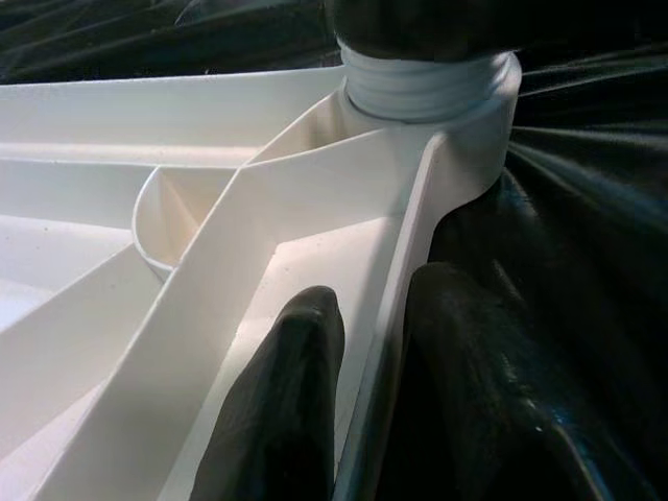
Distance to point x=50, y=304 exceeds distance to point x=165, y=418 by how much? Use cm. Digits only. 2.3
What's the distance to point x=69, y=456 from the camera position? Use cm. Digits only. 8.9
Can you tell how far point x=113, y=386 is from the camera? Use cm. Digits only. 10.0
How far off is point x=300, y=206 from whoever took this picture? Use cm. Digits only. 15.7
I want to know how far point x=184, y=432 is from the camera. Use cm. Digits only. 11.7
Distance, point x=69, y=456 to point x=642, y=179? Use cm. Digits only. 17.4
